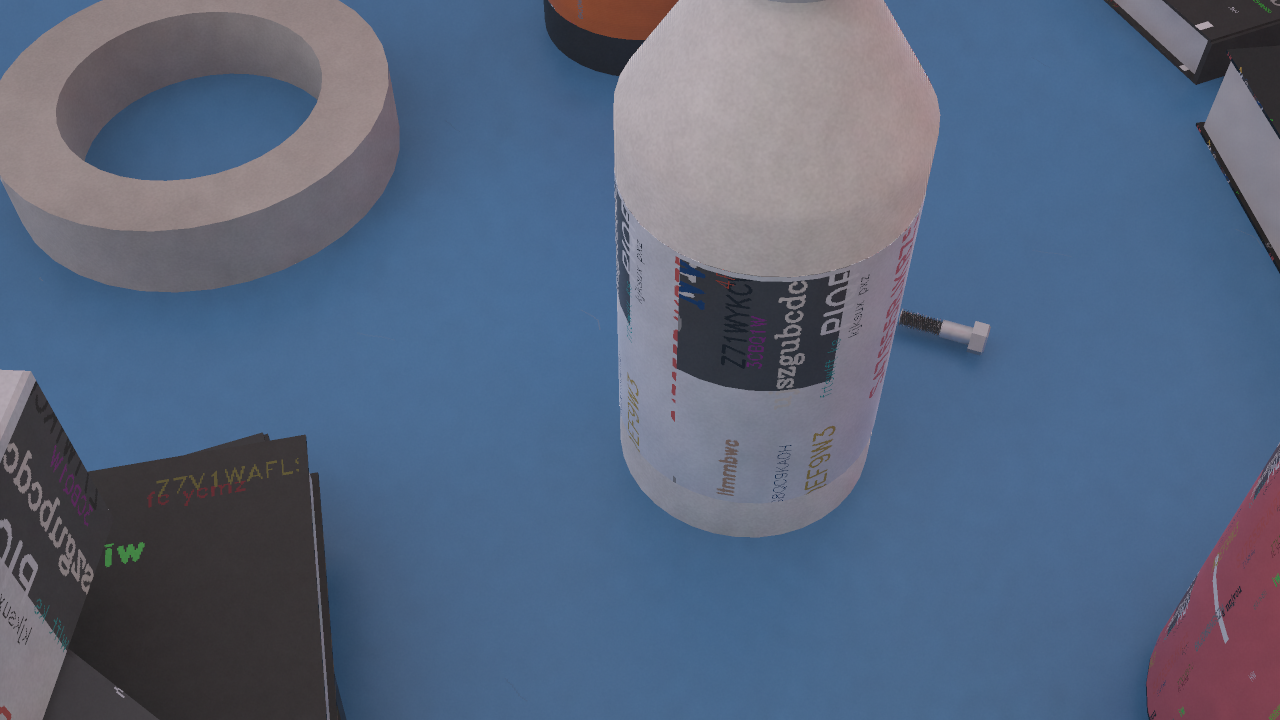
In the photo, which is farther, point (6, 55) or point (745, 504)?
point (6, 55)

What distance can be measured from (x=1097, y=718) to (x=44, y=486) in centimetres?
22.0

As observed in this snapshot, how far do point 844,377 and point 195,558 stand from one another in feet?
0.461

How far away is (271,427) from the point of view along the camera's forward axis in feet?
1.131

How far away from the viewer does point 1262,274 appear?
378mm

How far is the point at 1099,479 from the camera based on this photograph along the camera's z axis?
334 millimetres

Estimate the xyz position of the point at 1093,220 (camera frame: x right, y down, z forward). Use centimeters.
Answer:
(13.2, -4.1, 39.2)

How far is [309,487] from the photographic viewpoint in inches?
11.44

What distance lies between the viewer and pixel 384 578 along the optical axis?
0.317 metres

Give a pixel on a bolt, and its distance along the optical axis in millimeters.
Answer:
(949, 330), 357 millimeters

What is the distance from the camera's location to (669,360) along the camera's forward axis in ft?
0.928

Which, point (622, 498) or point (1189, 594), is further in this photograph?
point (622, 498)

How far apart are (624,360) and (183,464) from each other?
0.327 feet

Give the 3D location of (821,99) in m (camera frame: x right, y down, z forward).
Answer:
(0.032, -0.045, 0.234)

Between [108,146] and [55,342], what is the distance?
0.079 metres

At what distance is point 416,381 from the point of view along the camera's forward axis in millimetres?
354

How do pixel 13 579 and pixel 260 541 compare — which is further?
pixel 260 541

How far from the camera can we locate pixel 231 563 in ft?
0.914
